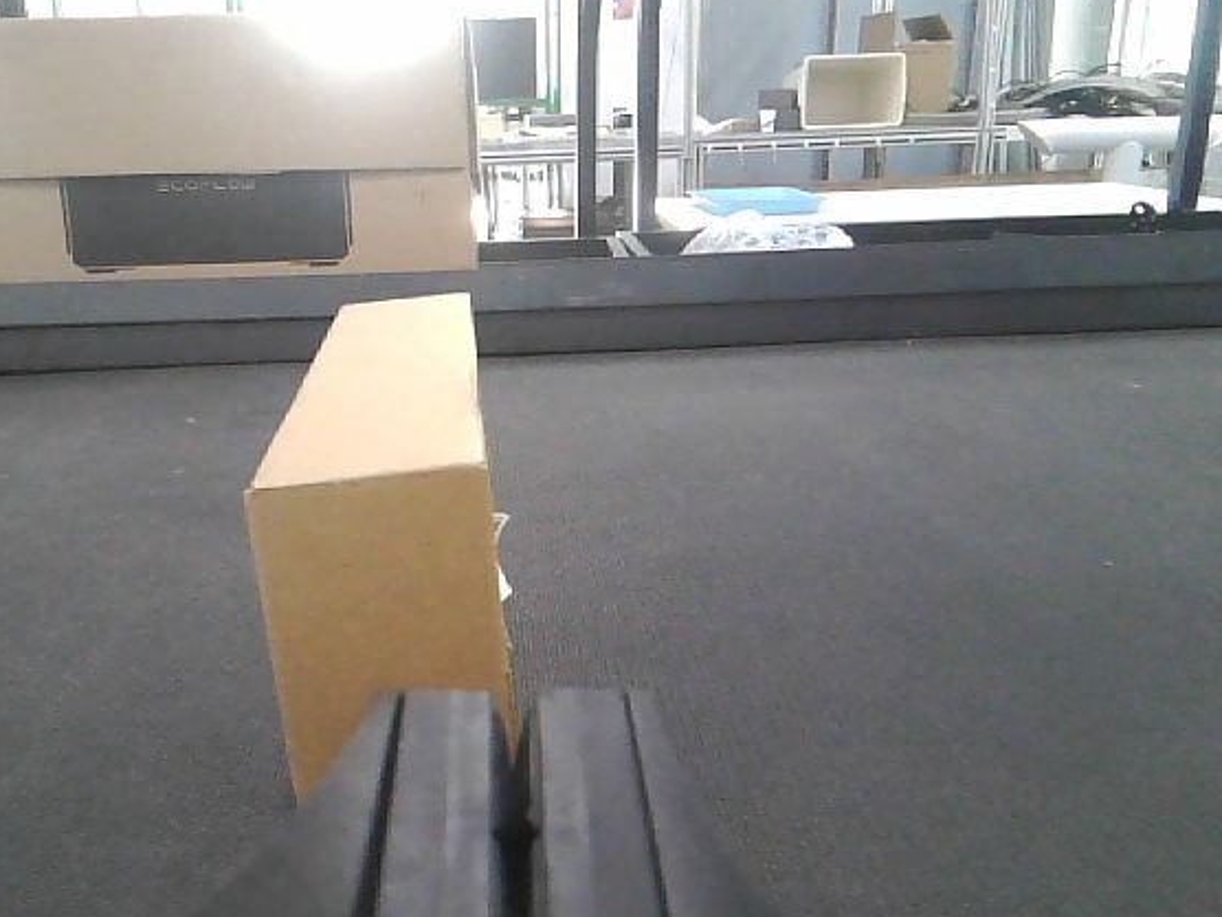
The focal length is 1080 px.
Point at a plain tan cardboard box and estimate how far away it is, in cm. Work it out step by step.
Location: (383, 533)
Edge pixels: (253, 559), (496, 530)
Apparent span = sqrt((496 - 253)^2 + (559 - 530)^2) = 245 px
Physical span ≈ 5.5 cm
Depth = focal length * physical span / apparent span = 1080 * 5.5 / 245 = 24.2 cm
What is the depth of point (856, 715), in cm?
41.1
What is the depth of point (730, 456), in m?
0.698
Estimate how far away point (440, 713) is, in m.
0.108
